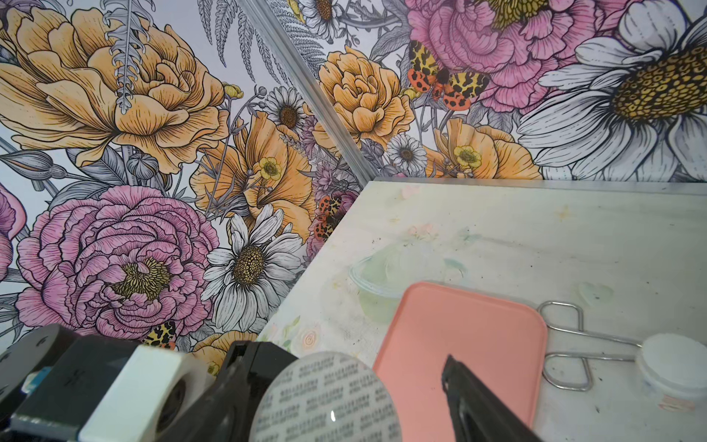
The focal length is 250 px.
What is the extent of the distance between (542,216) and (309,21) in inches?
23.95

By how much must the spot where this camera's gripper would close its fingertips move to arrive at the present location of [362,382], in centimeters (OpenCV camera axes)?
(0.6, 0.4, 0.1)

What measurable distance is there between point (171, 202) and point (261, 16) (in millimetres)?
464

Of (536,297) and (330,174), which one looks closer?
(536,297)

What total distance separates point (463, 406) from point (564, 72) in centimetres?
47.8

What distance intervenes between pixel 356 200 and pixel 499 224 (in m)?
0.43

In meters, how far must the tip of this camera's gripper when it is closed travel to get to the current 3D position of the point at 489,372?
0.34

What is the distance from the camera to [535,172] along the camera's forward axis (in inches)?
19.68

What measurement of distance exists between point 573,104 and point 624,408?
1.253ft

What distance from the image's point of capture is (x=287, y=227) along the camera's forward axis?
28.96 inches

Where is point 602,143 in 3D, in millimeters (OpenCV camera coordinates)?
(412, -131, 397)

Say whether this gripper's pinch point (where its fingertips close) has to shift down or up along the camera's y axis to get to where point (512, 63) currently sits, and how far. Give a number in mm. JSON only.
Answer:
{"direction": "up", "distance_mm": 297}

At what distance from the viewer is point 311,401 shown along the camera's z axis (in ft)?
0.30

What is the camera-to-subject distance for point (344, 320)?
1.790 ft

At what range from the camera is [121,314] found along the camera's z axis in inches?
21.01

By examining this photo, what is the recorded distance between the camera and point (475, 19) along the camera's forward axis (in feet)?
1.23

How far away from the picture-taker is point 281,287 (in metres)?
0.75

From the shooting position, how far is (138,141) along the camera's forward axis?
1.659ft

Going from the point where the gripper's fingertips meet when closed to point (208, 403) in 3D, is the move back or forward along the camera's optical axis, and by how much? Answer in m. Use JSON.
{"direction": "back", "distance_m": 0.026}

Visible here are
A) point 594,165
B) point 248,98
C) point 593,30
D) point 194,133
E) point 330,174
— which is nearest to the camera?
point 593,30

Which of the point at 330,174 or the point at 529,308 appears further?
the point at 330,174

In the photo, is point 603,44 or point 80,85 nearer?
point 603,44

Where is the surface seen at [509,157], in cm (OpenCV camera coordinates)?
(33.7, -14.2, 51.0)

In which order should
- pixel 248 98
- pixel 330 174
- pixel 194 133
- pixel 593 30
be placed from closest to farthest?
1. pixel 593 30
2. pixel 194 133
3. pixel 248 98
4. pixel 330 174

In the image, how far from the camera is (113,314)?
526 mm

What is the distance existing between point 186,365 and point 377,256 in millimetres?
516

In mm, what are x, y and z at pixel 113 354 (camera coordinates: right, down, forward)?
(-93, 46, 98)
